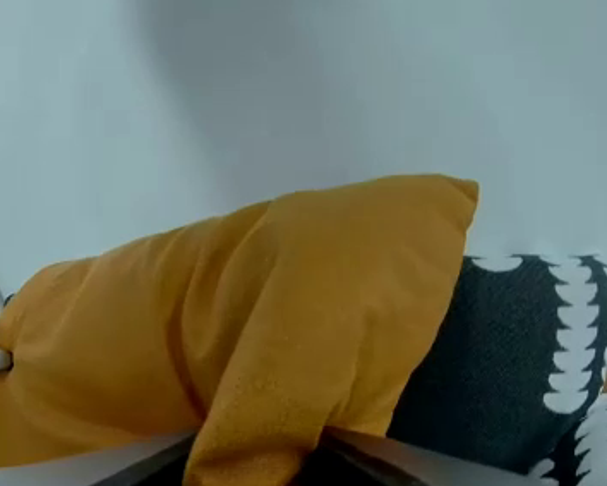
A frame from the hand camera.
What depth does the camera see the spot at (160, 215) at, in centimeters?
32.1cm

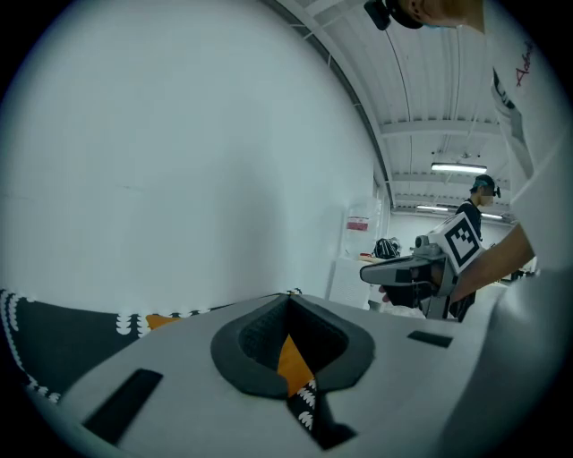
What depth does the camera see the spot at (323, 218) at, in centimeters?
89.5cm

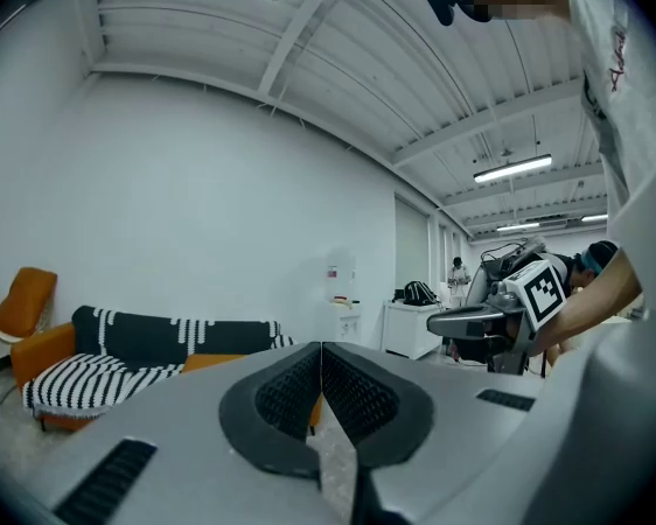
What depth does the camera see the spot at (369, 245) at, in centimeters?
211.1cm

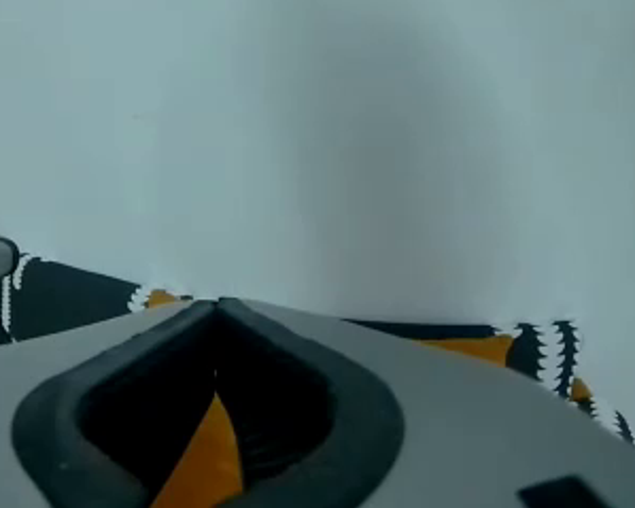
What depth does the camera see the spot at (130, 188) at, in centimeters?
56.7cm

